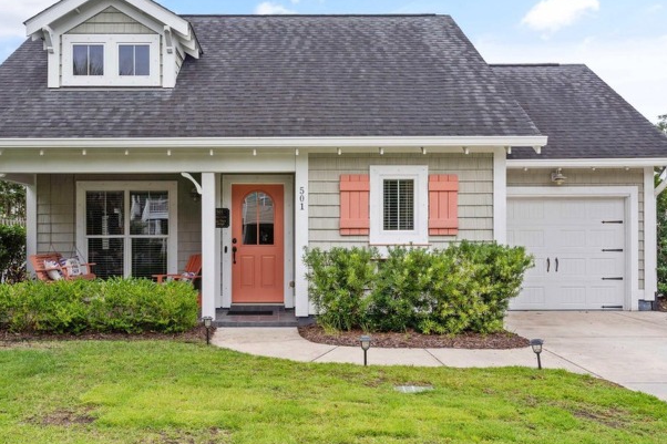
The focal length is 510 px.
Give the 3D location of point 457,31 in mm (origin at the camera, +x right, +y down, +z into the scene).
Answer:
(2497, -3901, 10821)

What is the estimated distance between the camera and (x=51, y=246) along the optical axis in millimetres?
8814

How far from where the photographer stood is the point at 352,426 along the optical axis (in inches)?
138

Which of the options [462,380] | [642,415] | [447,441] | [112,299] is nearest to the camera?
[447,441]

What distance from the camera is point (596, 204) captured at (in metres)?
9.64

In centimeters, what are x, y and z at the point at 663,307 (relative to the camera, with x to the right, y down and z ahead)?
(584, 153, 962)

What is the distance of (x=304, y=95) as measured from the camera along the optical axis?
27.7 feet

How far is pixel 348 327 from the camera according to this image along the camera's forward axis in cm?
697

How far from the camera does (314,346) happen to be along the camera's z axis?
6293 mm

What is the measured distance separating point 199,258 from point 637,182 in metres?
7.89

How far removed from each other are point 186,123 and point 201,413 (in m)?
5.06

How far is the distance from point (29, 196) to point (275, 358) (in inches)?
254

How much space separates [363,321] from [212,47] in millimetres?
6259

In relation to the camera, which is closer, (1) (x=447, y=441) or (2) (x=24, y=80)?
(1) (x=447, y=441)

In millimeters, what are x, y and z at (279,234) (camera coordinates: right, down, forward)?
(-950, 215, 8798)

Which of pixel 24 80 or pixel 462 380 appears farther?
pixel 24 80

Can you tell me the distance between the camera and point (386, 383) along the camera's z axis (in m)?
4.70

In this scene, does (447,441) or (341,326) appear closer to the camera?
(447,441)

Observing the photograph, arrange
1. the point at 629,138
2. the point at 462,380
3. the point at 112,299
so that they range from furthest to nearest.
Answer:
1. the point at 629,138
2. the point at 112,299
3. the point at 462,380

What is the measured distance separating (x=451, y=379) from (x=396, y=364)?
0.73m

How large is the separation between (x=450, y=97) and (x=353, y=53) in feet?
7.43

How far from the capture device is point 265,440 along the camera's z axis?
10.6 ft

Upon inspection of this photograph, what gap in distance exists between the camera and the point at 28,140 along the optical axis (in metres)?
6.93
